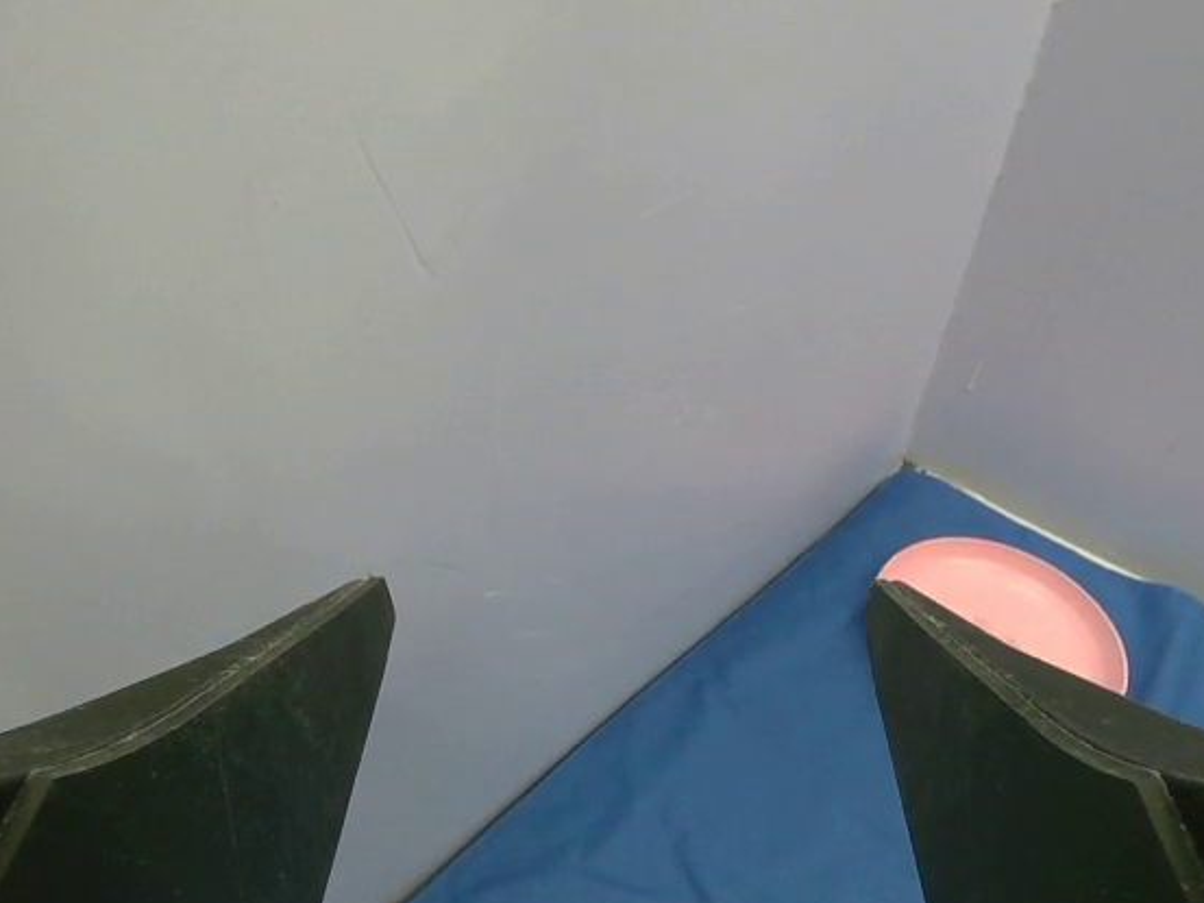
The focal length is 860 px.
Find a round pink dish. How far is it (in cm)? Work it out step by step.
Position in the image: (1002, 590)
Edges: (914, 544), (1124, 653)
Span in pixels = √((1124 - 914)² + (653 - 544)²) = 237 px
Physical span ≈ 18.4 cm
Distance = focal length · physical span / span in pixels = 860 · 18.4 / 237 = 66.8 cm
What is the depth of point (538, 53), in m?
0.298
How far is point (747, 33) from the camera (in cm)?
38.1
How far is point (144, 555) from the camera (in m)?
0.276
